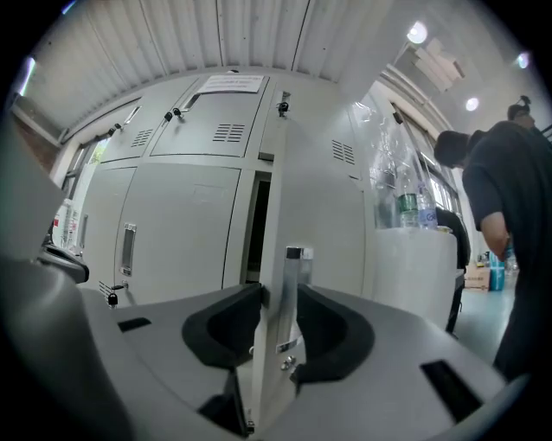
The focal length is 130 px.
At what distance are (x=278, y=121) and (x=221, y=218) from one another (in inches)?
10.57

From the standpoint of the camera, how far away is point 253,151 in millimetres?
268

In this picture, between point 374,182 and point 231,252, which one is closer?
point 231,252

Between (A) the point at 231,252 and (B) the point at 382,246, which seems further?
(B) the point at 382,246

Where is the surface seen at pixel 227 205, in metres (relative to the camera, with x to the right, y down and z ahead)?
(-0.090, -0.028, 0.237)

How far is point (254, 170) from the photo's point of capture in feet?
0.847

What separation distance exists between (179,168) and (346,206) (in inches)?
14.77

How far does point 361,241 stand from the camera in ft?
0.835

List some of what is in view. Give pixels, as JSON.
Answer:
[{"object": "locker door", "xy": [279, 284]}]

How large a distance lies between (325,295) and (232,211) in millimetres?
207

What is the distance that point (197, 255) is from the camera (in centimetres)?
21.0

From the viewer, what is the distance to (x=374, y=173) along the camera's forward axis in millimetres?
322

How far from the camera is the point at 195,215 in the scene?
224 millimetres

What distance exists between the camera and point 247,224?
0.783 feet

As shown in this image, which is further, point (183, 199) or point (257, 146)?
point (257, 146)

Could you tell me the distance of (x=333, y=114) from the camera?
0.325m

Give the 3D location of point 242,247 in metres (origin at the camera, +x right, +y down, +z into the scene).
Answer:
(-0.059, 0.048, 0.226)

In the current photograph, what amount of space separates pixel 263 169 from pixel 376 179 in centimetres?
32.9
